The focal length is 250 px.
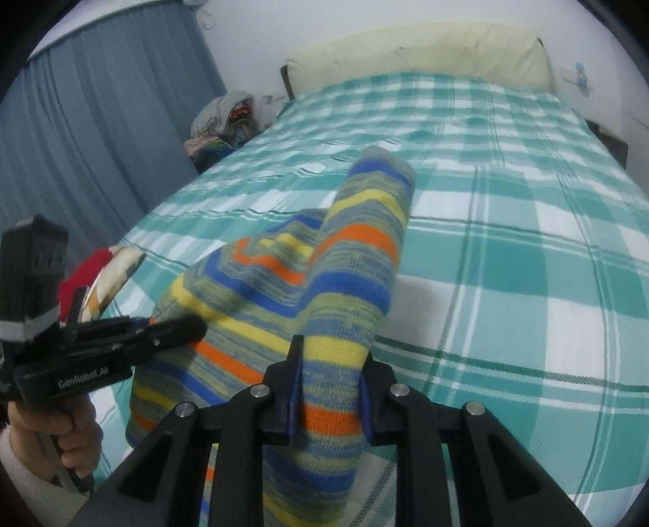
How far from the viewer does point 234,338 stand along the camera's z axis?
0.537 feet

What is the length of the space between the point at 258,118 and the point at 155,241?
1.737m

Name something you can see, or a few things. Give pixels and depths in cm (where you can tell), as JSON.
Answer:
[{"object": "grey curtain", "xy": [88, 142]}, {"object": "striped garment", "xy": [325, 276], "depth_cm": 11.1}]

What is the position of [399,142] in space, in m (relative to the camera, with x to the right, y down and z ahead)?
(0.195, -0.377, 0.592)

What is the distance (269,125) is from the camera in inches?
69.57

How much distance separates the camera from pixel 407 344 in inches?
7.62

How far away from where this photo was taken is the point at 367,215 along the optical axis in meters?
0.121

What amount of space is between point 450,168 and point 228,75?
2.251 metres

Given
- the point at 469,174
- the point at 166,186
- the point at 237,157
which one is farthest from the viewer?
the point at 166,186

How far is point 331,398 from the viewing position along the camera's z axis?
8.3 centimetres

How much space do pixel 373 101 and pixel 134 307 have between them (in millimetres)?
1209

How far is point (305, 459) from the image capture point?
77mm

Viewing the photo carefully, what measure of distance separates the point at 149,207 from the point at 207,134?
72.0 cm

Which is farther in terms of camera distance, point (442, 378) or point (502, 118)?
point (502, 118)

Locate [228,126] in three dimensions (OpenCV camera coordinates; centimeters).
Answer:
(-78.6, -120.8, 158.8)

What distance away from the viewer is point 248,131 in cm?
176.3

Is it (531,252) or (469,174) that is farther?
(469,174)

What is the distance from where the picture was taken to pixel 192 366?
15.6cm
